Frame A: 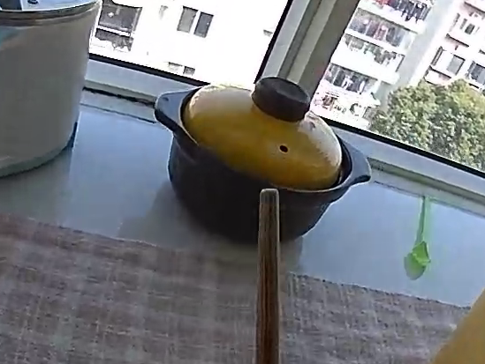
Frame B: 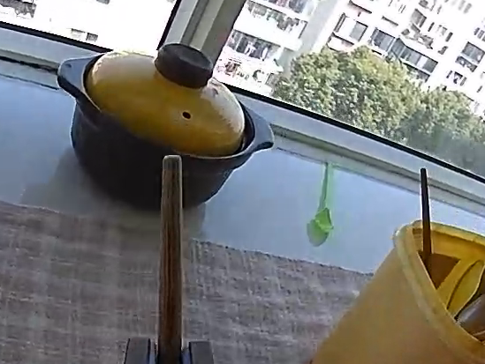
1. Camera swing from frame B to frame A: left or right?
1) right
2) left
2
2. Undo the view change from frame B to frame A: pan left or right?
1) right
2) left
1
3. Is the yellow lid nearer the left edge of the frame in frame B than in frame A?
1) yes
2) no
1
